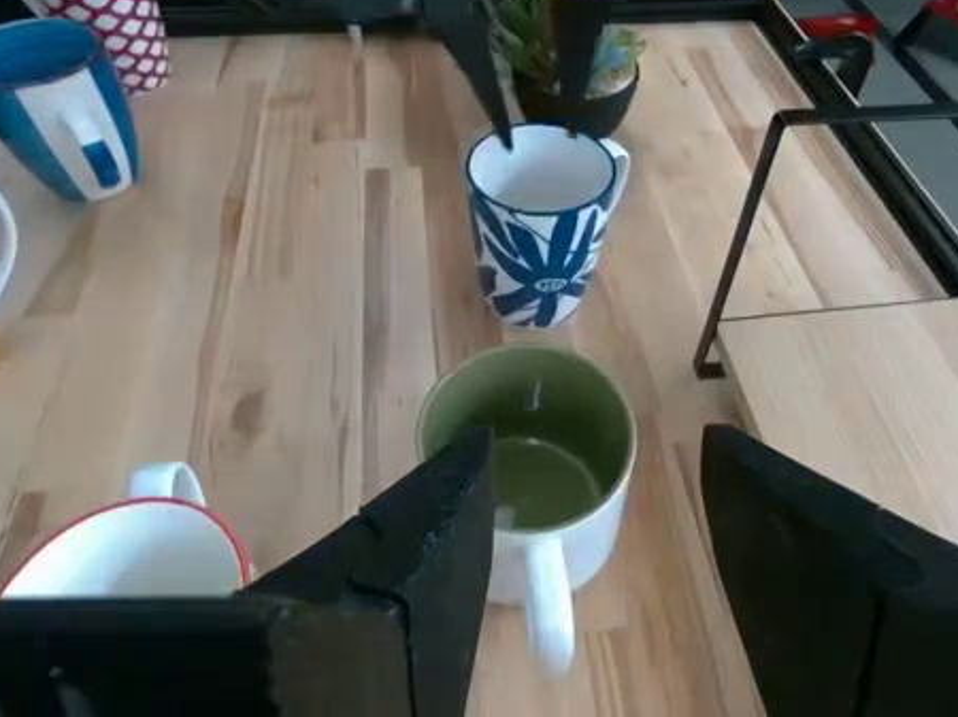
1. Approach-axis distance from fingertips to the blue-and-white patterned mug seen at x=548, y=186, please.
Around 32.0 cm
2. how far left-right is the blue-and-white patterned mug seen at x=548, y=186 relative to the hand
Left by 0.5 cm
